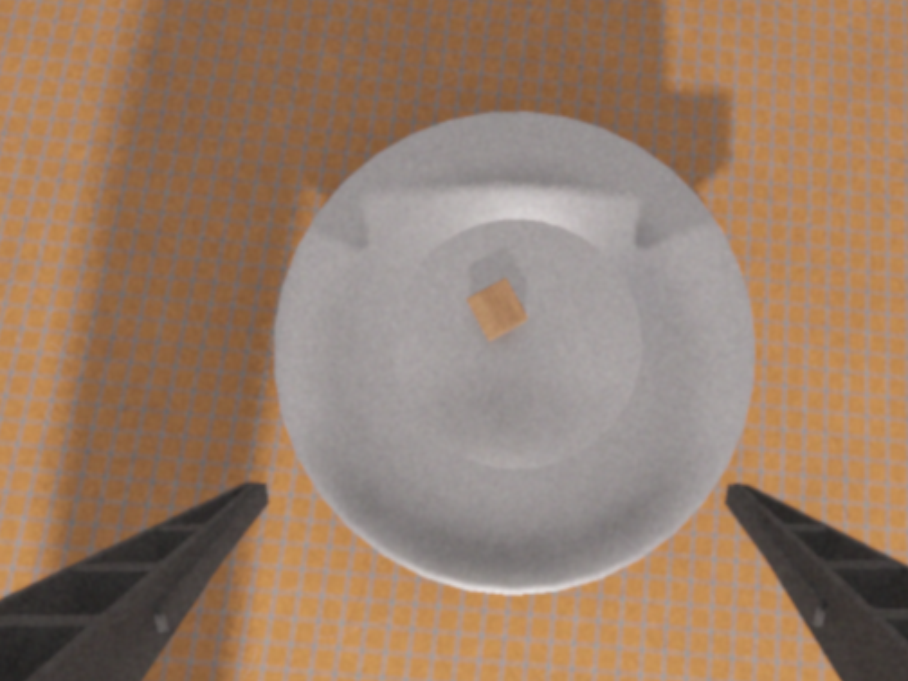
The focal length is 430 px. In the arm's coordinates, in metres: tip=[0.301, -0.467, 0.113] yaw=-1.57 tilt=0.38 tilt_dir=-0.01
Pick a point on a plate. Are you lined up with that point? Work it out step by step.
Plate: pixel (532, 406)
Spot straight below the gripper: (501, 434)
Error right in the picture ≈ 0.013 m
Error up in the picture ≈ 0.011 m
Picture right, in the arm's axes = (cos(yaw), sin(yaw)) = (cos(-1.57), sin(-1.57)) = (0.001, -1.000)
Picture up, in the arm's axes = (-sin(yaw), cos(yaw)) = (1.000, 0.001)
Move = error right × picture right + error up × picture up = 0.013 × (0.001, -1.000) + 0.011 × (1.000, 0.001) = (0.011, -0.013) m
New position = tip + move = (0.301, -0.467) + (0.011, -0.013) = (0.312, -0.480) m
Distance to move = √(0.011² + (-0.013)²) = 0.017 m
Lined up (within 0.02 m)? 0.017 < 0.02, so yes
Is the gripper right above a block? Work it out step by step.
Block: pixel (498, 308)
Spot straight below the gripper: (501, 434)
Error right in the picture ≈ -0.002 m
Error up in the picture ≈ 0.050 m
Picture right, in the arm's axes = (cos(yaw), sin(yaw)) = (cos(-1.57), sin(-1.57)) = (0.001, -1.000)
Picture up, in the arm's axes = (-sin(yaw), cos(yaw)) = (1.000, 0.001)
Move = error right × picture right + error up × picture up = -0.002 × (0.001, -1.000) + 0.050 × (1.000, 0.001) = (0.050, 0.002) m
New position = tip + move = (0.301, -0.467) + (0.050, 0.002) = (0.351, -0.465) m
Distance to move = √(0.050² + 0.002²) = 0.050 m
Lined up (within 0.02 m)? 0.050 ≥ 0.02, so no
